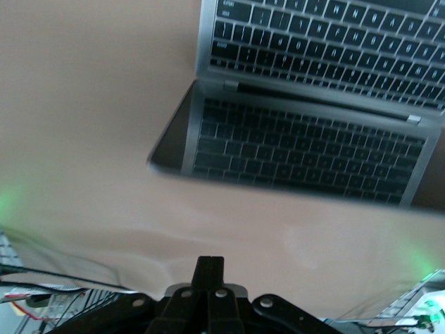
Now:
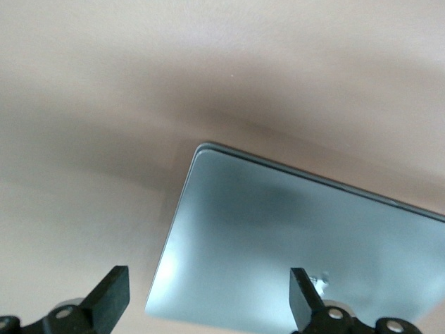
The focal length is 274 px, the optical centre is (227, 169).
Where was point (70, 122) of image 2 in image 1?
out of view
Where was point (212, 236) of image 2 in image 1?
out of view
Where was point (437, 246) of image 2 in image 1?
out of view
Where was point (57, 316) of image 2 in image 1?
on the gripper
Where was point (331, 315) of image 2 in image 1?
on the gripper
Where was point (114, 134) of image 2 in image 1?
out of view
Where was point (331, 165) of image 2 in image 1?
out of view
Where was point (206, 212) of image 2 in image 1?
out of view
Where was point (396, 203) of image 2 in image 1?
out of view
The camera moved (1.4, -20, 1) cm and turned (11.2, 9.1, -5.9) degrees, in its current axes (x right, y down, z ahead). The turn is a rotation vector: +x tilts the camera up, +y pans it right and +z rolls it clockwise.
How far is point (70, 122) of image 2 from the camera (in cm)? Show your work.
In image 1: out of view, so can't triangulate
Estimated depth: about 19.7 cm
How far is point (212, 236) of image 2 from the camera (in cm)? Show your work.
In image 1: out of view, so can't triangulate
Estimated depth: about 24.6 cm
